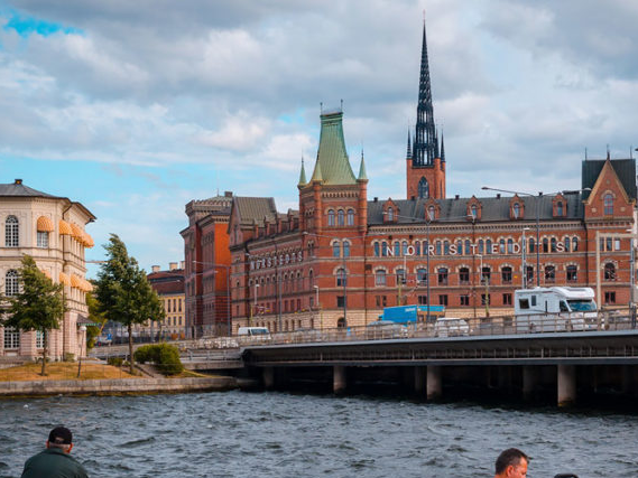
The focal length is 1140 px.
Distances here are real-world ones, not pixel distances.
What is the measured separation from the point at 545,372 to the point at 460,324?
7362mm

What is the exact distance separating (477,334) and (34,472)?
54.0m

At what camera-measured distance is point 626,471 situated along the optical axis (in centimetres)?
2973

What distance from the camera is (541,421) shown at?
49194 millimetres

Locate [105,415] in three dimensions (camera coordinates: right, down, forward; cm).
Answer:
(-1017, 849, 5479)

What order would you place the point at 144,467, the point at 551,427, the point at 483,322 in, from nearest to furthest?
the point at 144,467, the point at 551,427, the point at 483,322

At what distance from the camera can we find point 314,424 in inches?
1930

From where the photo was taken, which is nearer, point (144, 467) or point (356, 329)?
point (144, 467)

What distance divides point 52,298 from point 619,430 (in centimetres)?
4518

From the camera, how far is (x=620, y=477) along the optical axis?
28.6m

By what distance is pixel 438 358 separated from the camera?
228ft

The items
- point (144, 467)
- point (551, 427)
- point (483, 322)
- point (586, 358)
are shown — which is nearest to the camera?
point (144, 467)

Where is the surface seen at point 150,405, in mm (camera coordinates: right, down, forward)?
(-9321, 9287, 63484)

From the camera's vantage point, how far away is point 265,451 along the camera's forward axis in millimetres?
37598

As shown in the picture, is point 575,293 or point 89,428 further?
point 575,293

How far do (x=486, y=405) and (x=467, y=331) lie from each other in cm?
660

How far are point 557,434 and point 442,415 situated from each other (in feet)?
41.3

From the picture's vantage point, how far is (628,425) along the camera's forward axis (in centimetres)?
4505

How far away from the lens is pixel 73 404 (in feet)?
207

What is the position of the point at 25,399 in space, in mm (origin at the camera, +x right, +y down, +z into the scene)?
(-17061, 9350, 66952)

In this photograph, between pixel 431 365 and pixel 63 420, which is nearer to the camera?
pixel 63 420

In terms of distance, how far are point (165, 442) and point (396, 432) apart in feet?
29.9

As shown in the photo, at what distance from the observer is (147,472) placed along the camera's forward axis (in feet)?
104
